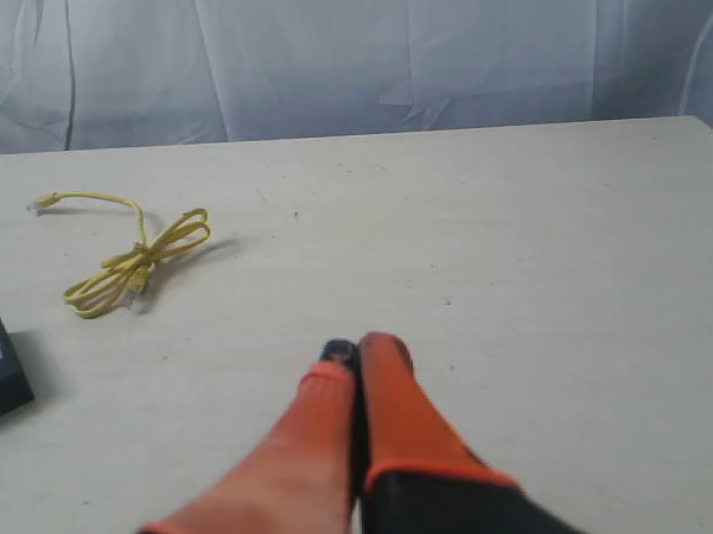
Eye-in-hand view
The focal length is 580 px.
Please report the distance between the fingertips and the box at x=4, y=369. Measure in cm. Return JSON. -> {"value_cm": 32.7}
